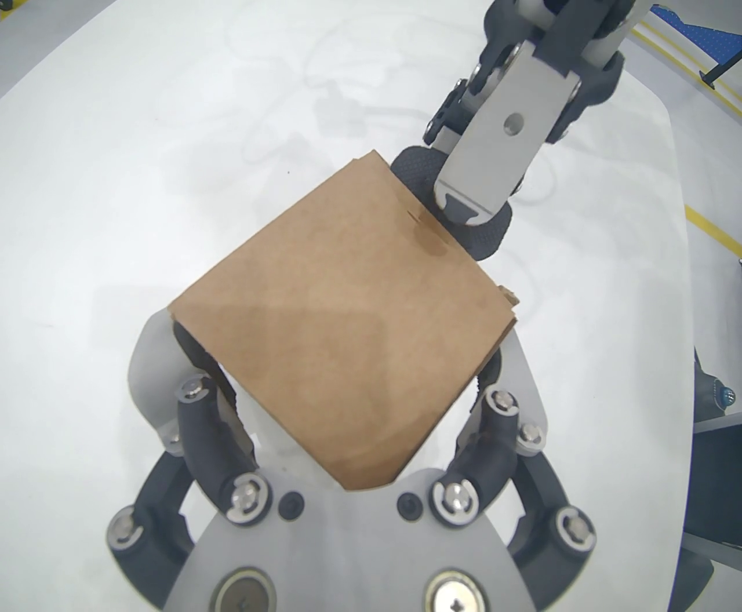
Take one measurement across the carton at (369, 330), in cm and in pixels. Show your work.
Actual size: about 8.7 cm
Endpoints: (266, 226), (448, 409)
Size in the image = sqrt((448 - 266)^2 + (409 - 226)^2) = 258 px
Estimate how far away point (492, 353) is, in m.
0.099
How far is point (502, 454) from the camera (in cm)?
6.7
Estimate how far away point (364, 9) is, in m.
0.245
